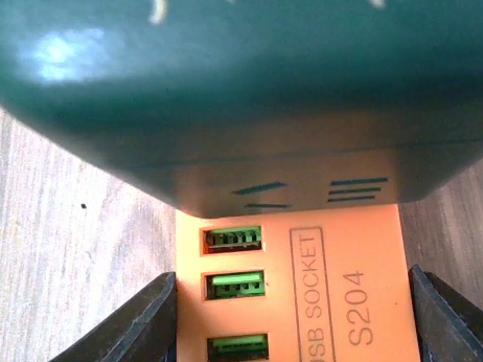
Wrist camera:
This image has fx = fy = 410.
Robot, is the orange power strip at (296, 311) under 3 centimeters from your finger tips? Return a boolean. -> True
